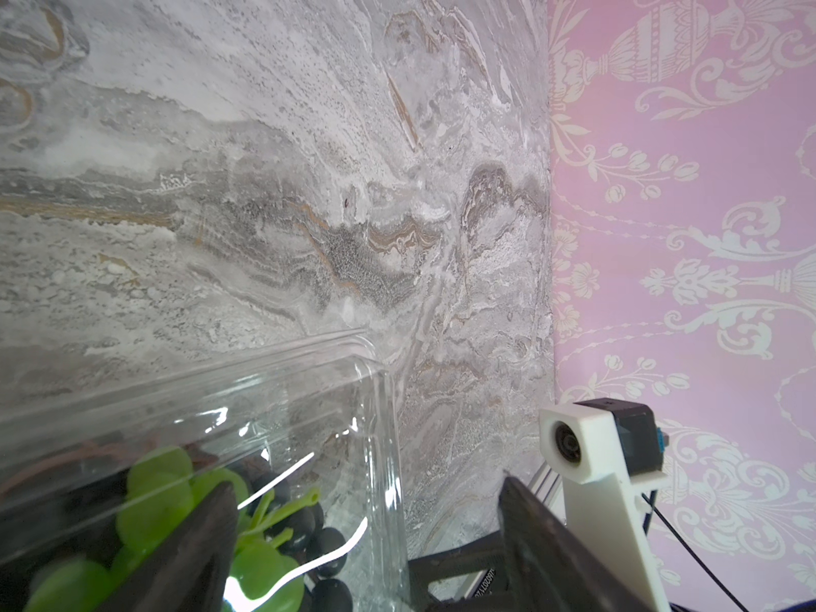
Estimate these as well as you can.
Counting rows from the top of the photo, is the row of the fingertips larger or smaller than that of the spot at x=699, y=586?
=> Smaller.
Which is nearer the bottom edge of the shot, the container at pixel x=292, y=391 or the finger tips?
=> The finger tips.
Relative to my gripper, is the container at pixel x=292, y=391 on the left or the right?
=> Left.
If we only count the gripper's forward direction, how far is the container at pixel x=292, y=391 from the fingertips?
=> Roughly 0.086m.
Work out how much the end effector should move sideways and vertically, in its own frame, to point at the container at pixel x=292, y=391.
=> Left: 0.042m, down: 0.039m.
